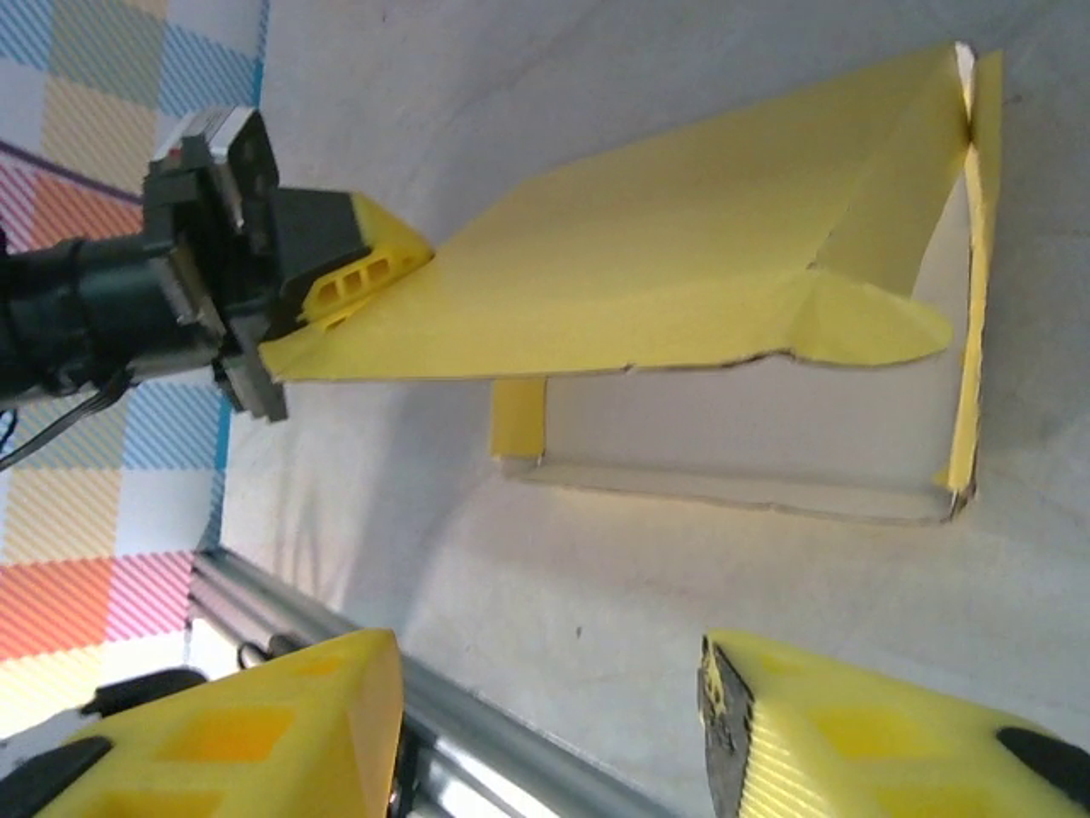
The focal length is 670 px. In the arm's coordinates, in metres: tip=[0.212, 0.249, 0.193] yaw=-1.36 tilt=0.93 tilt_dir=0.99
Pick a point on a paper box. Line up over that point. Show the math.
Paper box: at (728, 307)
Where the gripper would land: (924, 568)
Error right in the image ≈ 0.001 m
Error up in the image ≈ 0.063 m
Image right, in the arm's axes = (cos(yaw), sin(yaw)) = (cos(-1.36), sin(-1.36)) = (0.209, -0.978)
Image up, in the arm's axes = (-sin(yaw), cos(yaw)) = (0.978, 0.209)
Move = error right · image right + error up · image up = 0.001 · (0.209, -0.978) + 0.063 · (0.978, 0.209) = (0.062, 0.012) m
Goal = tip + move = (0.212, 0.249) + (0.062, 0.012) = (0.274, 0.261) m
Distance to move = √(0.062² + 0.012²) = 0.063 m
Already lined up (within 0.02 m)? 0.063 ≥ 0.02, so no
